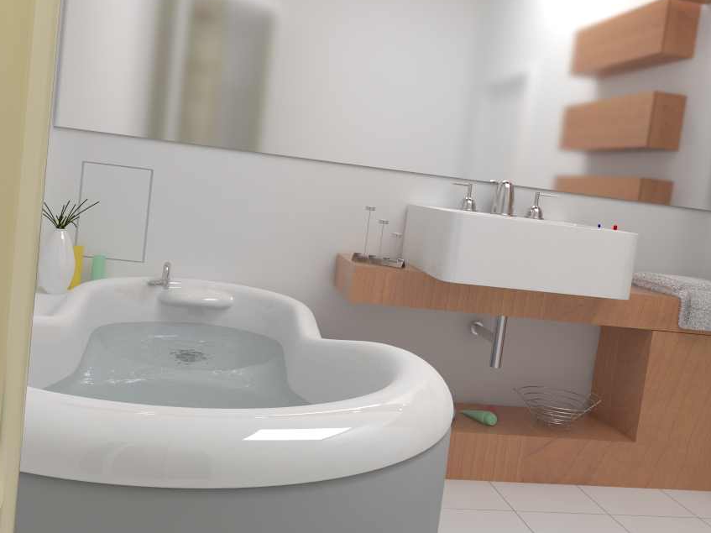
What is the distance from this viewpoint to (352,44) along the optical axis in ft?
8.81

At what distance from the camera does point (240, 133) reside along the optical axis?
2.66m

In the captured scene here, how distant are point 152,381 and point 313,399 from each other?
1.32 ft

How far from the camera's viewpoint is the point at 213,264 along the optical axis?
2707 mm

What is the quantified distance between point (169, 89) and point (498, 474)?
1773mm

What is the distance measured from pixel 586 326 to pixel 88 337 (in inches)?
75.3

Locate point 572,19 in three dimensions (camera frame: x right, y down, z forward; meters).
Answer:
(0.83, -0.95, 2.83)

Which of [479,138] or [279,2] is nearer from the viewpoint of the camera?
[279,2]

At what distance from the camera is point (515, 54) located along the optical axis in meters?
2.80

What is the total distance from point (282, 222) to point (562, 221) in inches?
43.4

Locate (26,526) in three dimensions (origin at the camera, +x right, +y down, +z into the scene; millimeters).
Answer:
(-394, 311, 900)

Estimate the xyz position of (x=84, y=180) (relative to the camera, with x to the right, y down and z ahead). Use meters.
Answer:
(-0.95, -0.30, 2.59)

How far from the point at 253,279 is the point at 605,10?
170 centimetres

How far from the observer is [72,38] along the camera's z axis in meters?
2.51

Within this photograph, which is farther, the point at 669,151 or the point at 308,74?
the point at 669,151

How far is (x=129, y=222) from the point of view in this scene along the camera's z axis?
2635 millimetres

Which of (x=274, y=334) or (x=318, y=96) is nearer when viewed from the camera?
(x=274, y=334)

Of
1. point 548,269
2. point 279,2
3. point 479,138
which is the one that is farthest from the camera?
point 479,138

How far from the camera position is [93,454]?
0.89 metres

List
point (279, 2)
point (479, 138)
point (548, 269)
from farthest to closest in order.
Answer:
point (479, 138)
point (279, 2)
point (548, 269)

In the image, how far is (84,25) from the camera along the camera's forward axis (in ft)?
8.25

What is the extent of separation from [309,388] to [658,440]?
1558mm

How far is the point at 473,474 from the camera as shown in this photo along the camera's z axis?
8.57 ft
